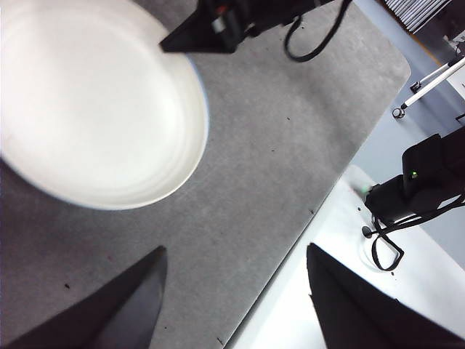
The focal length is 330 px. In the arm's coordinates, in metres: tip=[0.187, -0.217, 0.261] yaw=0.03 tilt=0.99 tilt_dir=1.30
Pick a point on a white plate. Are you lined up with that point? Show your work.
White plate: pixel (91, 109)
Where the gripper would land if it went straight down: (134, 335)
Error right in the image: about -0.082 m
Error up in the image: about 0.178 m
Image right, in the arm's axes = (cos(yaw), sin(yaw)) = (cos(0.03), sin(0.03)) = (1.000, 0.030)
Image up, in the arm's axes = (-sin(yaw), cos(yaw)) = (-0.030, 1.000)
Move = error right * image right + error up * image up = -0.082 * (1.000, 0.030) + 0.178 * (-0.030, 1.000) = (-0.087, 0.176) m
Goal = tip + move = (0.187, -0.217) + (-0.087, 0.176) = (0.100, -0.041) m
Distance to move = sqrt((-0.087)^2 + 0.176^2) = 0.196 m
Lined up (within 0.02 m)? 0.196 >= 0.02, so no
